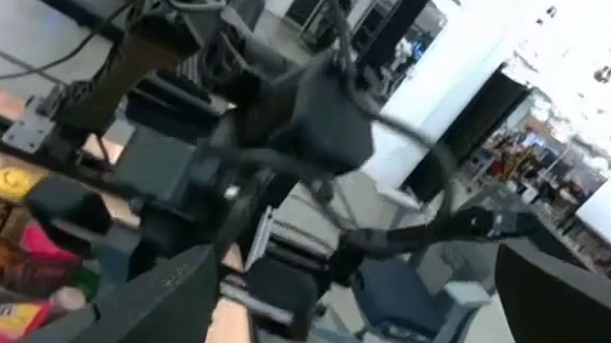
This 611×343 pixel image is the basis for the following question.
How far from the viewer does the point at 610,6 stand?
389.0 centimetres

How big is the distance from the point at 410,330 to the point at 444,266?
41.8cm

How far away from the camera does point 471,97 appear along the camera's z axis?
13.914 feet

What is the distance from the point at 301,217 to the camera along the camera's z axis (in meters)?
3.285

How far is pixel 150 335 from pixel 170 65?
562 millimetres

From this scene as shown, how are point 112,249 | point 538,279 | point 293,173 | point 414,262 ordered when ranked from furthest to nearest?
1. point 414,262
2. point 293,173
3. point 112,249
4. point 538,279

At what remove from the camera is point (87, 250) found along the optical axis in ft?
1.019

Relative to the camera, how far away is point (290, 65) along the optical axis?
0.362m

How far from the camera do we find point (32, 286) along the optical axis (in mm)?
515

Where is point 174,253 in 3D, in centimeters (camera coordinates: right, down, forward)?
(-7.9, 5.0, 28.0)

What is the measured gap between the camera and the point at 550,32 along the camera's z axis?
4.148 m

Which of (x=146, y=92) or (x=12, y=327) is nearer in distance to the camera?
(x=12, y=327)

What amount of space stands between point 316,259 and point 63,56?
8.925 ft

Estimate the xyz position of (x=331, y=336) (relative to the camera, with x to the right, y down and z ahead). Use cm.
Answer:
(12.3, 76.4, 212.1)

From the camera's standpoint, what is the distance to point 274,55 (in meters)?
0.357

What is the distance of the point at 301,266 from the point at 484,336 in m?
2.991

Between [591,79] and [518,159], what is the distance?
115.4 cm

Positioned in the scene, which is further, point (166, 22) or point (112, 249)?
point (166, 22)

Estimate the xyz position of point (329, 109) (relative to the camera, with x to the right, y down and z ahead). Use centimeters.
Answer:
(1.4, -3.7, 27.8)

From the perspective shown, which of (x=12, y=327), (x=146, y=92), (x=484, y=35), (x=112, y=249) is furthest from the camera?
(x=484, y=35)

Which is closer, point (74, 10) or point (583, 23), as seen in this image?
point (74, 10)

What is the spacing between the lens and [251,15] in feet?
7.385

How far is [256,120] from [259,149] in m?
0.021
